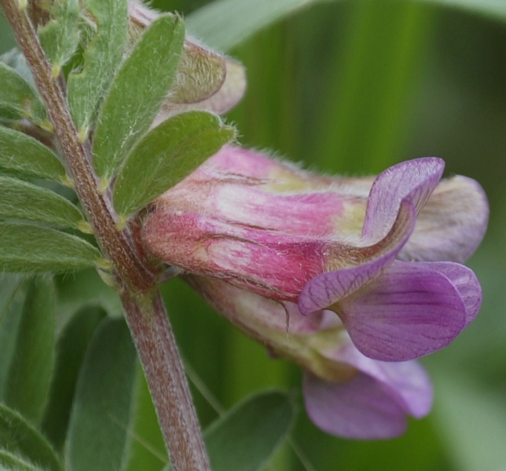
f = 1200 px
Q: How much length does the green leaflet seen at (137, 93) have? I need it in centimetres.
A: 1.0 cm.
